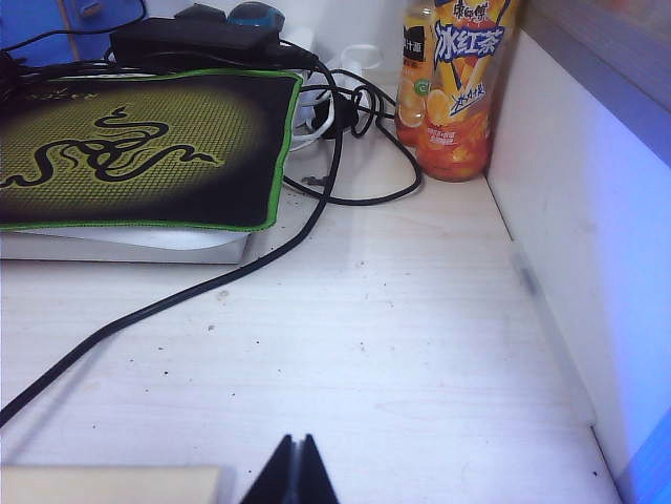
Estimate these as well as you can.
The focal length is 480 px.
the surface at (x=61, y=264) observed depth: 343 millimeters
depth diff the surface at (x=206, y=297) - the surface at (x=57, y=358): 42 millimeters
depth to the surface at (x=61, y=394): 258 millimeters
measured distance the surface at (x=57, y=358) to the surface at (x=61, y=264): 92 millimeters
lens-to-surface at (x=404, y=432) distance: 241 millimeters
